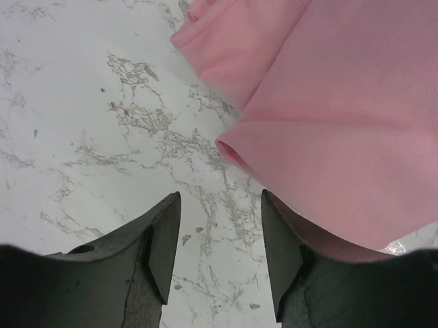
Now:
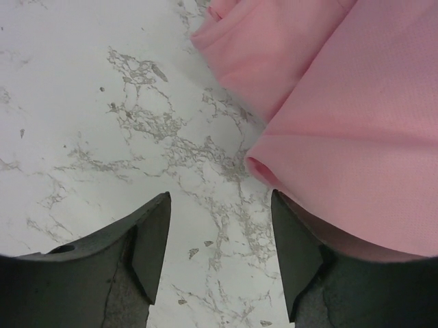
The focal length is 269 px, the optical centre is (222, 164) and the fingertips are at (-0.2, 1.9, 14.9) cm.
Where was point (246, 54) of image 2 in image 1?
[220, 51]
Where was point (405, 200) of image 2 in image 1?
[360, 176]
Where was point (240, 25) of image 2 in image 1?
[215, 25]
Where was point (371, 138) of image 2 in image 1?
[328, 120]
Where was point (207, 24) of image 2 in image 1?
[184, 25]
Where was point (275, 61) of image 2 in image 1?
[247, 57]
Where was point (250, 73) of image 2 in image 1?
[226, 68]
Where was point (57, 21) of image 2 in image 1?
[64, 32]
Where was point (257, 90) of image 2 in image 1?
[232, 83]
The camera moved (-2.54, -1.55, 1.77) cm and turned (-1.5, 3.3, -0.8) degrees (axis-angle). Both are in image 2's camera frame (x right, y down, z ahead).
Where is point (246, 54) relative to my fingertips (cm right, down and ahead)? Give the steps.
Match in image 1: (220, 51)
Lens distortion: small
Without the rotation = (220, 51) rotated by (1.5, -3.3, 0.8) degrees = (206, 42)
Parallax in x = 206 - 246 = -40 px
Pixels from centre = 206 - 222 = -16 px
Depth = (focal length * move right - pixels from centre * move ahead) / parallax = (269 * (-2.54) - (-16) * 1.77) / (-40) = (-683.26 - (-28.32)) / (-40) = -654.94 / (-40) = 16.4 cm
Right of the camera = (x - centre x) * depth / focal length = (246 - 222) * 16.4 / 269 = 1.5 cm
Down from the camera = (y - centre y) * depth / focal length = (54 - 164) * 16.4 / 269 = -6.7 cm
Offset = (right, down, depth) - fingertips = (1.5, -6.7, 16.4) - (-0.2, 1.9, 14.9) = (1.7, -8.6, 1.5) cm
Between the fingers? no
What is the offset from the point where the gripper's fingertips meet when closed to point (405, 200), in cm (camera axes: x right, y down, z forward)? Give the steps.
Match in image 1: (360, 176)
Lens distortion: small
Without the rotation = (360, 176) rotated by (1.5, -3.3, 0.8) degrees = (341, 170)
Parallax in x = 341 - 405 = -64 px
Pixels from centre = 341 - 222 = 119 px
Depth = (focal length * move right - pixels from centre * move ahead) / parallax = (269 * (-2.54) - 119 * 1.77) / (-64) = (-683.26 - 210.63) / (-64) = -893.89 / (-64) = 14.0 cm
Right of the camera = (x - centre x) * depth / focal length = (405 - 222) * 14.0 / 269 = 9.5 cm
Down from the camera = (y - centre y) * depth / focal length = (200 - 164) * 14.0 / 269 = 1.9 cm
Offset = (right, down, depth) - fingertips = (9.5, 1.9, 14.0) - (-0.2, 1.9, 14.9) = (9.7, 0.0, -0.9) cm
Between the fingers? no
